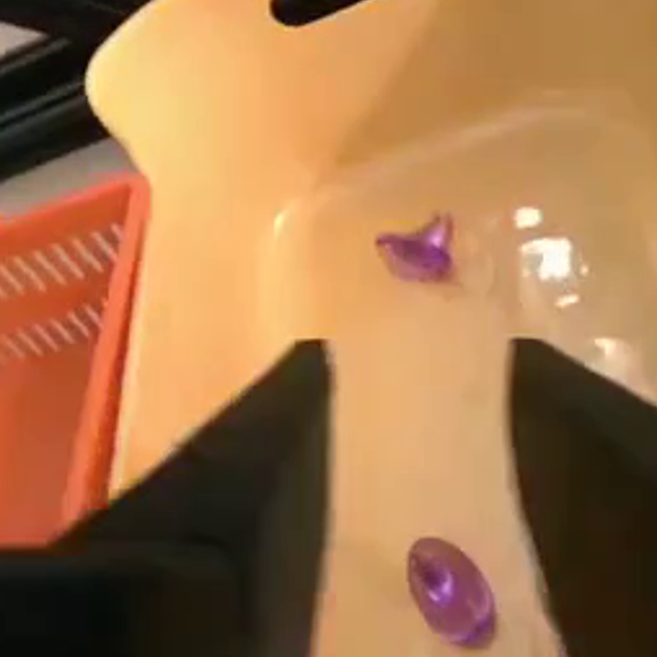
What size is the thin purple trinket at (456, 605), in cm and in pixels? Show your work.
Real span ~ 2.4 cm
Opposite edges: (424, 540), (477, 646)
Span in the image = sqrt((477 - 424)**2 + (646 - 540)**2) = 119 px
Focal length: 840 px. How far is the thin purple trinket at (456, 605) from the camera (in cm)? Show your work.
Depth = focal length * real span / span in the image = 840 * 2.4 / 119 = 16.9 cm
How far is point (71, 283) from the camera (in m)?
0.25
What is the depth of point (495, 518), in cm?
18.3
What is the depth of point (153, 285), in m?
0.21
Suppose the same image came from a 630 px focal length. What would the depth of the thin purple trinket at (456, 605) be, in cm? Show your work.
Depth = focal length * real span / span in the image = 630 * 2.4 / 119 = 12.7 cm
